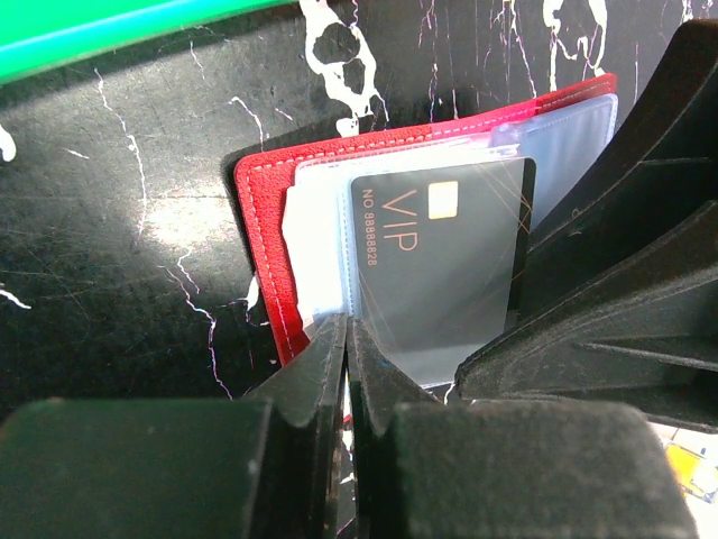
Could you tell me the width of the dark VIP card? Around 0.055 meters across.
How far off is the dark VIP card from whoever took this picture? It's about 0.136 meters away.
